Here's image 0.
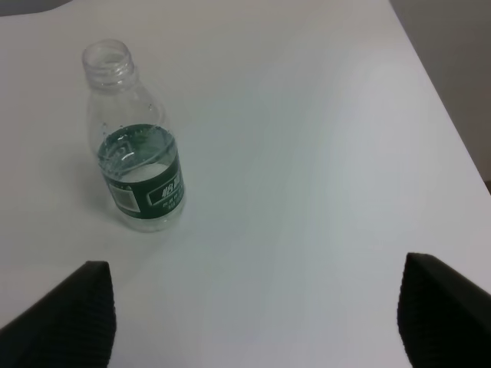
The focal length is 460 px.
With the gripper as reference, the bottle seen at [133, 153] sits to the left.
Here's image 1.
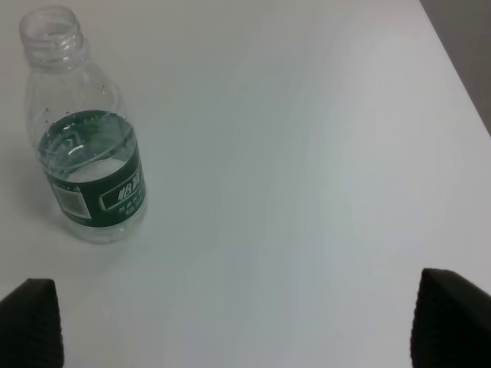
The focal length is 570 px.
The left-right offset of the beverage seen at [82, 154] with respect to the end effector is 0.08 meters to the left.
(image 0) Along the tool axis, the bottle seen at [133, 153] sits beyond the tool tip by 0.21 meters.
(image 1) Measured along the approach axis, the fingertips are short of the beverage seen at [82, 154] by 0.21 meters.
